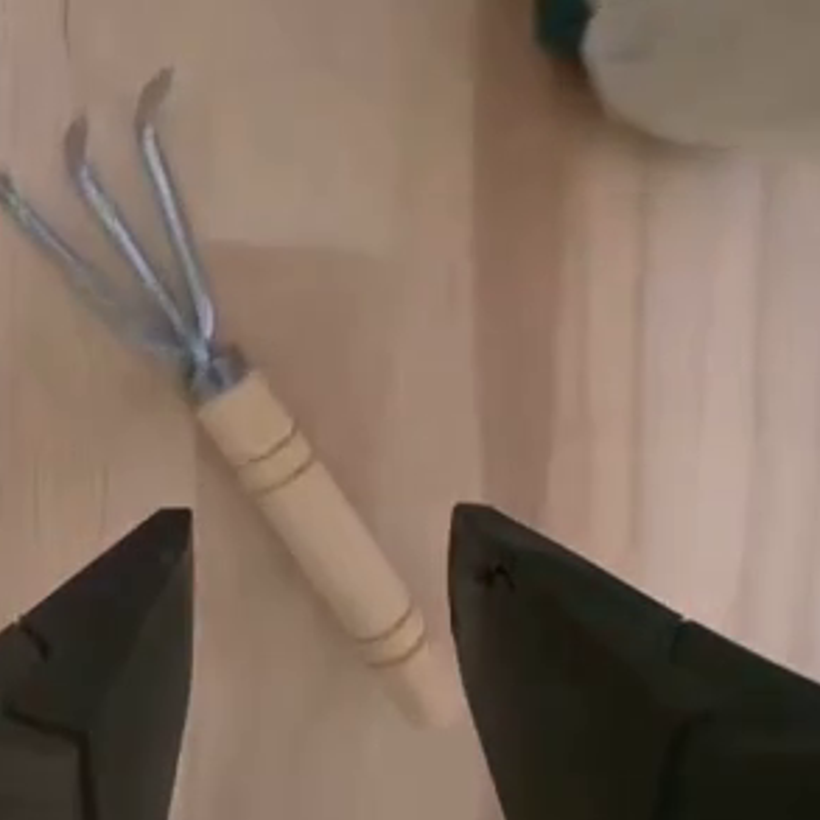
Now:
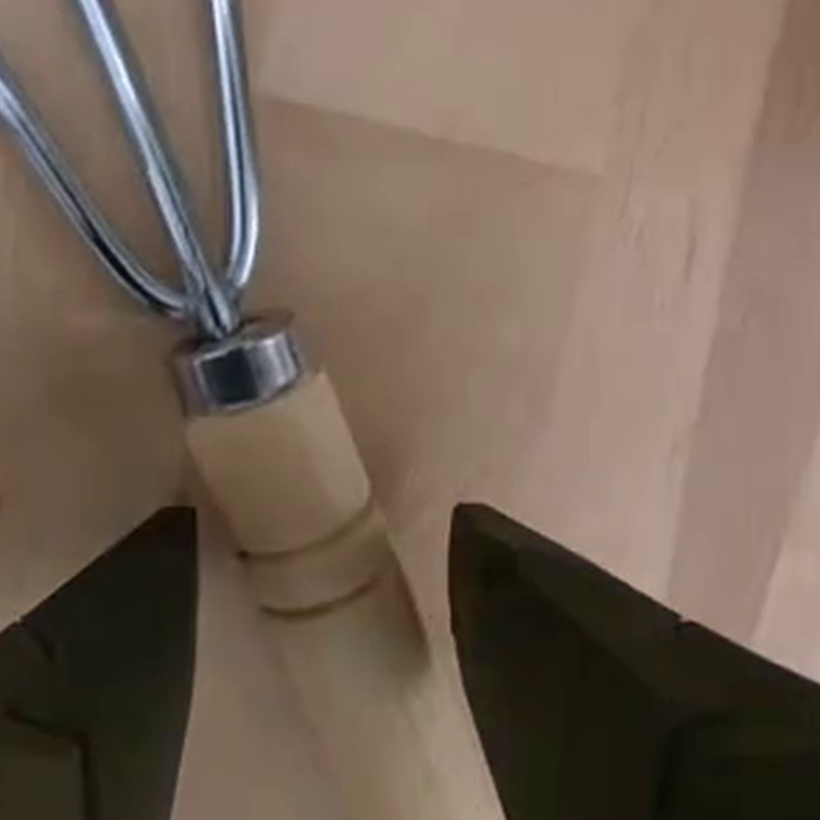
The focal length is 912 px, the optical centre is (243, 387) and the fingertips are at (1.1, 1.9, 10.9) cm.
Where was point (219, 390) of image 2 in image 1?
[207, 387]
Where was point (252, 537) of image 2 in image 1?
[235, 458]
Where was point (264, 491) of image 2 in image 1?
[237, 435]
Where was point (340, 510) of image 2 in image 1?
[275, 441]
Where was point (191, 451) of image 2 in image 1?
[196, 423]
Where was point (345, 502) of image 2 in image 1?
[281, 432]
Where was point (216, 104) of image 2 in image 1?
[180, 258]
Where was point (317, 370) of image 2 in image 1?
[255, 369]
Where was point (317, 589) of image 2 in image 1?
[270, 480]
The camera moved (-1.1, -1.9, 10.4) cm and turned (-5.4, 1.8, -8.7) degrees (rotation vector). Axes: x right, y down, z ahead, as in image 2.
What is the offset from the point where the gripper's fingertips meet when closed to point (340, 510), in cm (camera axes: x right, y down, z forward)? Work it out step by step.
In image 1: (275, 441)
Lens distortion: small
Without the rotation = (275, 441) rotated by (5.4, -1.8, 8.7) degrees = (244, 357)
Disparity in y = 357 - 510 = -153 px
Pixels from centre = 357 - 387 = -30 px
Depth = (focal length * move down - pixels from centre * move ahead) / disparity = (912 * (-1.9) - (-30) * 10.4) / (-153) = (-1732.8 - (-312)) / (-153) = -1420.8 / (-153) = 9.3 cm
Right of the camera = (x - centre x) * depth / focal length = (340 - 243) * 9.3 / 912 = 1.0 cm
Down from the camera = (y - centre y) * depth / focal length = (510 - 387) * 9.3 / 912 = 1.3 cm
From the fingertips = (right, down, depth) - fingertips = (1.0, 1.3, 9.3) - (1.1, 1.9, 10.9) = (-0.1, -0.6, -1.6) cm
Is that point where the fingertips would close? maybe
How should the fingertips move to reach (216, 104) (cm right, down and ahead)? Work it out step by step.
In image 1: (180, 258)
Lens distortion: too large to triangulate
Depth by eye ≈ 10.1 cm
Right of the camera = (x - centre x) * depth / focal length = (216 - 243) * 10.1 / 912 = -0.3 cm
Down from the camera = (y - centre y) * depth / focal length = (104 - 387) * 10.1 / 912 = -3.1 cm
From the fingertips = (right, down, depth) - fingertips = (-0.3, -3.1, 10.1) - (1.1, 1.9, 10.9) = (-1.4, -5.0, -0.8) cm
Is that point where the fingertips would close? no
